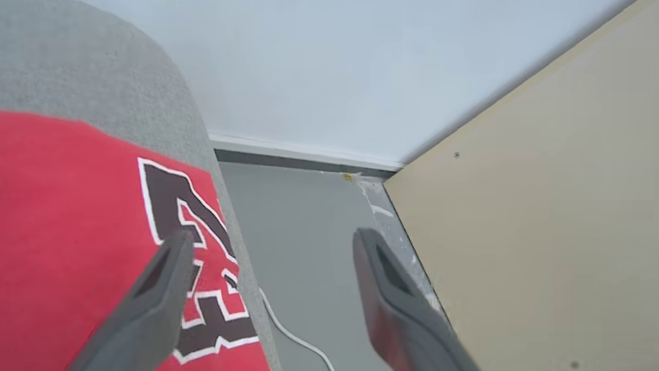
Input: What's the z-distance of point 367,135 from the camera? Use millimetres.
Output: 852
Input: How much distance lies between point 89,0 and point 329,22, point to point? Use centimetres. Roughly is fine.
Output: 29
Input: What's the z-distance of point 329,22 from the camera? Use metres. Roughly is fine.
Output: 0.56
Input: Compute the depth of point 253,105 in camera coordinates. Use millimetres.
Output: 637
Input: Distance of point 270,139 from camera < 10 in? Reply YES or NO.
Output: NO
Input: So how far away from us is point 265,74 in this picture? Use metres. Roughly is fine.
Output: 0.59
